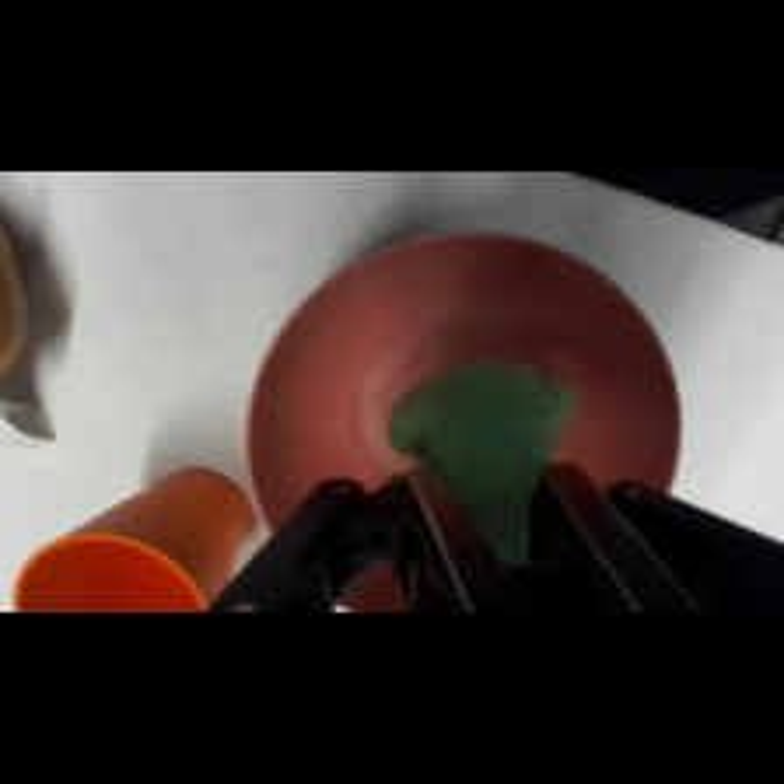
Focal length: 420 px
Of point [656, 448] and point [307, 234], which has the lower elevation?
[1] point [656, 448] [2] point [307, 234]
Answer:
2
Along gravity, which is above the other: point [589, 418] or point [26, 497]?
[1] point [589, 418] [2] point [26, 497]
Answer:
1
